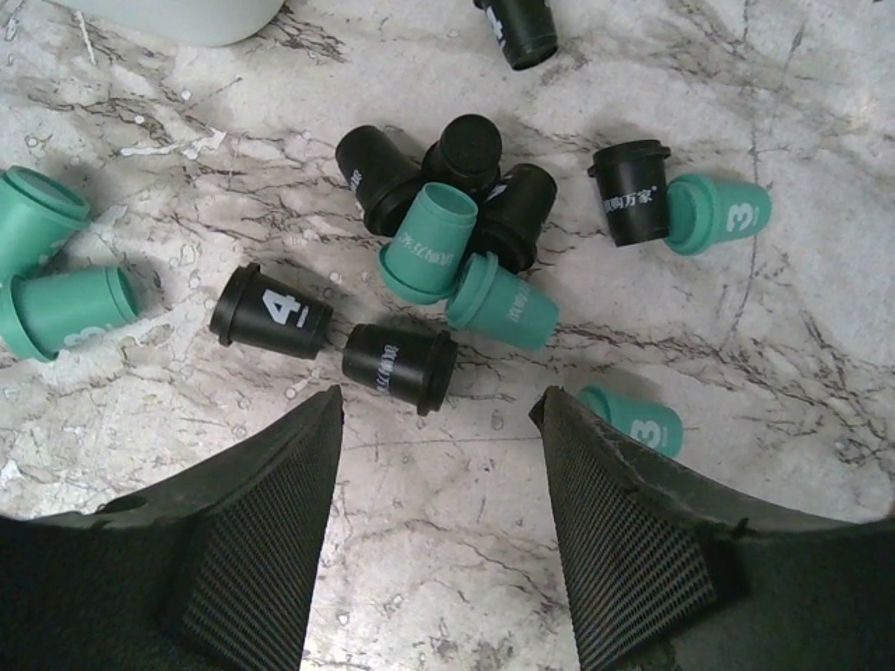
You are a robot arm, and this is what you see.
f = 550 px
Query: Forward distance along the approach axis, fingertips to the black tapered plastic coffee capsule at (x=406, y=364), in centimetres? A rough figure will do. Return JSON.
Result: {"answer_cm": 5}
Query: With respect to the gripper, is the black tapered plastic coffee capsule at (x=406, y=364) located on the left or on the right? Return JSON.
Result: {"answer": "left"}
